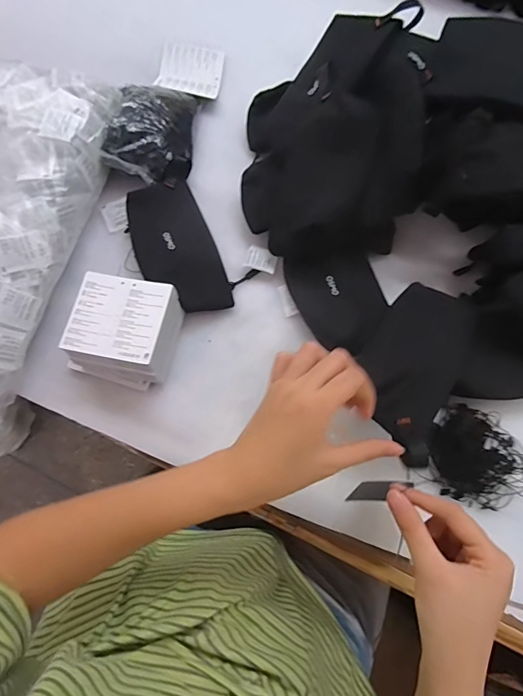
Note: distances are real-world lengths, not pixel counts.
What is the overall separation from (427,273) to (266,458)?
33.8cm

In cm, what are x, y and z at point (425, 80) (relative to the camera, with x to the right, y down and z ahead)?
(17.4, -28.4, 44.0)

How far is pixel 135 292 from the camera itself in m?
0.456

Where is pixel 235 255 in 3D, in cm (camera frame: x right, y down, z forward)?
(-3.3, -12.0, 54.4)

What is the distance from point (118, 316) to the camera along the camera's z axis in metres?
0.447

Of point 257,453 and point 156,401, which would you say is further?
point 156,401

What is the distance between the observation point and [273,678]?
1.070 ft

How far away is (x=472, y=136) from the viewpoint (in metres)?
0.406

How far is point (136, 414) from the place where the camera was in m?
0.475

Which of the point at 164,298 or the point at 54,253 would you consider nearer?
the point at 164,298

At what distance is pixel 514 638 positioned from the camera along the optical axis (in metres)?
0.394

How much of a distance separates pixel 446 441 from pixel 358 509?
0.380 ft

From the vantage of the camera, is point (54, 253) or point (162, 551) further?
point (54, 253)

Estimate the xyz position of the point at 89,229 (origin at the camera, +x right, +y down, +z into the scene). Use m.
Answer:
(-0.225, -0.155, 0.551)

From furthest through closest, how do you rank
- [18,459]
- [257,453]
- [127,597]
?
[18,459] > [127,597] > [257,453]

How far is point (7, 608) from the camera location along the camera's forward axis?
0.278 m

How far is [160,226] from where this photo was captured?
1.668ft

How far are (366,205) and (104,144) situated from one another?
1.083 ft

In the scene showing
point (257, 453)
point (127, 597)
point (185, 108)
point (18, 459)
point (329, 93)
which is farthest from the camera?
point (18, 459)

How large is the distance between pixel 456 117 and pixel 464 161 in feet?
0.188

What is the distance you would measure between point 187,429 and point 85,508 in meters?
0.167

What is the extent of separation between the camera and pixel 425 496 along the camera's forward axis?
1.009 feet

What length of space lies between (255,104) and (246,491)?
0.508 m
